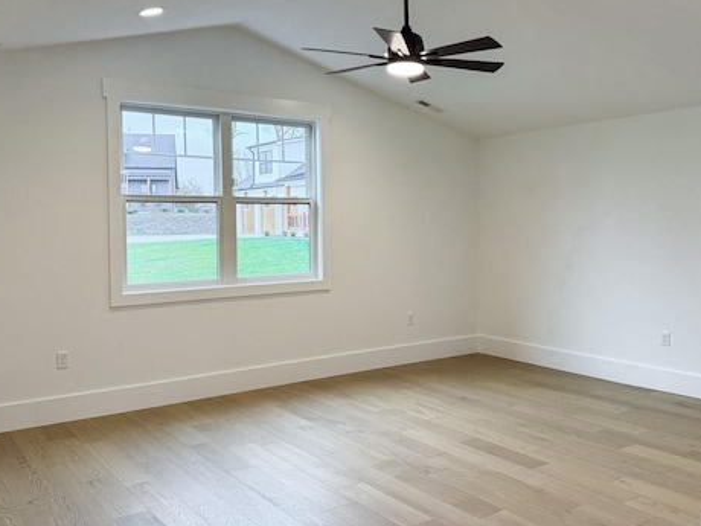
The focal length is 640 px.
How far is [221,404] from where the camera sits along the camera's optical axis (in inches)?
197

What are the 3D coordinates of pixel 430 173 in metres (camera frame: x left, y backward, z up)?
(-0.82, -6.50, 0.93)

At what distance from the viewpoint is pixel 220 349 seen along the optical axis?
531 centimetres

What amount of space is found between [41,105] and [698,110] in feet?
16.1

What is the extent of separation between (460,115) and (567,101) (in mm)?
1163

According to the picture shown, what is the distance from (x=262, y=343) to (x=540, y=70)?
3.17 m

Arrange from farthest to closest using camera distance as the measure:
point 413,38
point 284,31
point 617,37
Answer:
point 284,31 > point 617,37 > point 413,38

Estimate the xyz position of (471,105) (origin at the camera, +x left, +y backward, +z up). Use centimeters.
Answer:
(-113, -583, 146)

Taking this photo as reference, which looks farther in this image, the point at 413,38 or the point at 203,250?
the point at 203,250

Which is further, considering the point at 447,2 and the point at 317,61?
the point at 317,61

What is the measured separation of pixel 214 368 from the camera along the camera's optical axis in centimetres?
528

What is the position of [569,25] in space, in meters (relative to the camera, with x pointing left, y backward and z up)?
(-1.42, -4.03, 1.54)

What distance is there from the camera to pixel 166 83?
16.3ft

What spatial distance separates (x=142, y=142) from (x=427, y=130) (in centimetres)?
284

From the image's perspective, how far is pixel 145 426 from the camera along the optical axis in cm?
451

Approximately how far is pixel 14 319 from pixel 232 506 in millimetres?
2257

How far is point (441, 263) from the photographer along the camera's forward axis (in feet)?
21.8

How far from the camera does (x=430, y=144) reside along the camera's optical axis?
648cm

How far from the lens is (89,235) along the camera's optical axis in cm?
469

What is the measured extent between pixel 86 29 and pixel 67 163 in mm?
994

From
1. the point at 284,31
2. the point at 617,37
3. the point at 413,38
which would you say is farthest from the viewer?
the point at 284,31

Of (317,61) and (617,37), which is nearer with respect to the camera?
(617,37)

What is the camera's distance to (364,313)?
20.0ft
